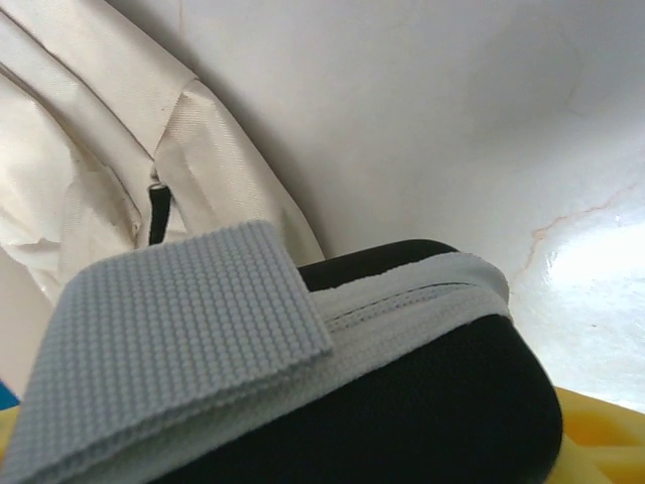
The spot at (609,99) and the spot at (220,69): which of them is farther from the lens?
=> the spot at (220,69)
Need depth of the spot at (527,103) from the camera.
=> about 11.5 centimeters
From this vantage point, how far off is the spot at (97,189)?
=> about 20.9 centimeters
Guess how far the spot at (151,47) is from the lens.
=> about 17.7 centimeters
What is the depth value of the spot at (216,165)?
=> about 18.1 centimeters
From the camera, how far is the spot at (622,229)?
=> about 11.9 centimeters
